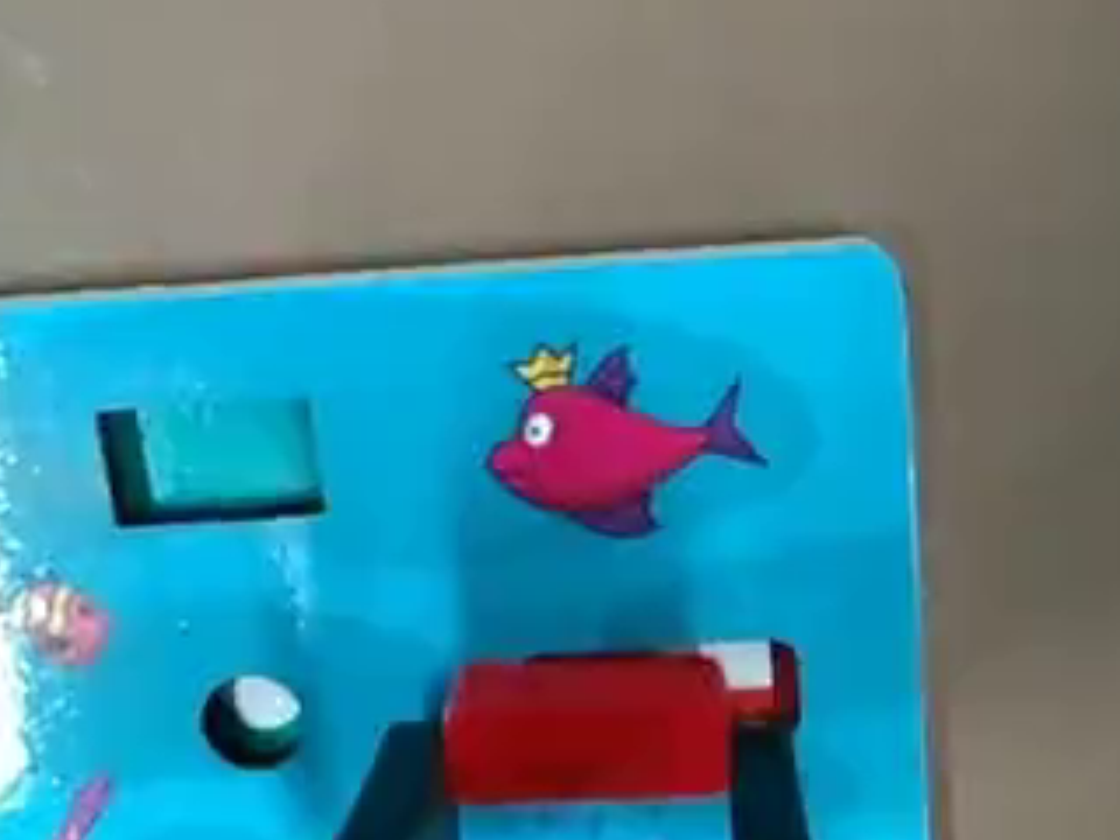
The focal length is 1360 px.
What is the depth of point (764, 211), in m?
0.155
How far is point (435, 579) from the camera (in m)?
0.160
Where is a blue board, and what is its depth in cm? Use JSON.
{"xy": [33, 642], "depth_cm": 16.2}
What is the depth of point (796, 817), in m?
0.124
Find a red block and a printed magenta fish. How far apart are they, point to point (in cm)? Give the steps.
Red block: at (554, 729), depth ≈ 14.7 cm
Printed magenta fish: at (586, 456), depth ≈ 15.7 cm
Gap across the image ≈ 2.9 cm
Depth gap = 15.7 - 14.7 = 1.0 cm
Distance = sqrt(gap across the image^2 + depth gap^2) = sqrt(2.9^2 + 1.0^2) = 3.1 cm
